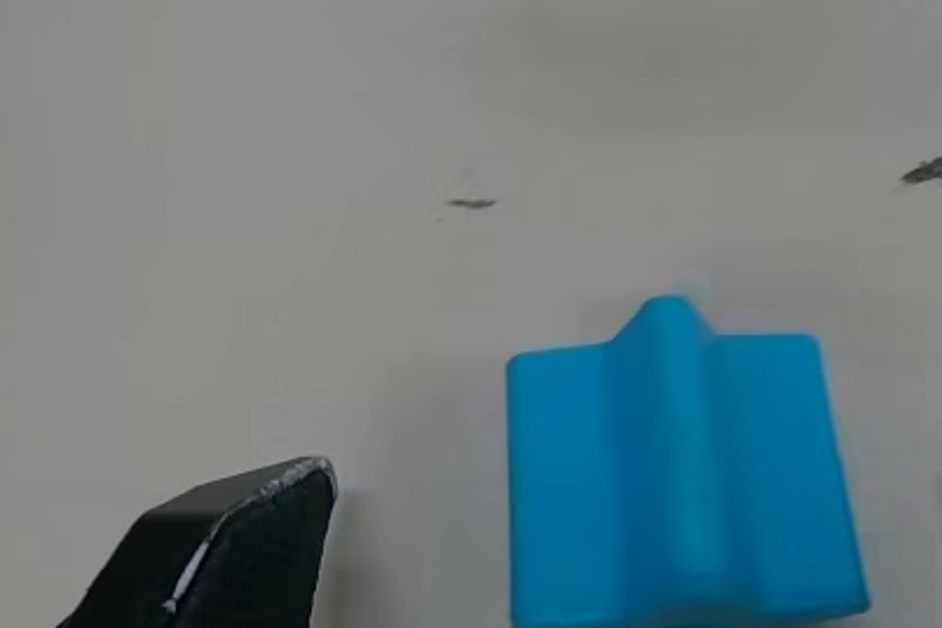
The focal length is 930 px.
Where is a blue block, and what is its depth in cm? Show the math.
Location: (678, 488)
Endpoints: (509, 480), (839, 468)
Apparent size = √((839 − 509)² + (480 − 468)²) = 330 px
Physical size ≈ 2.9 cm
Depth = focal length × physical size ÷ apparent size = 930 × 2.9 ÷ 330 = 8.2 cm
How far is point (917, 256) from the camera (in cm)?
11.0
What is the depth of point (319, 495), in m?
0.10
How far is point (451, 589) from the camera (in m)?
0.10
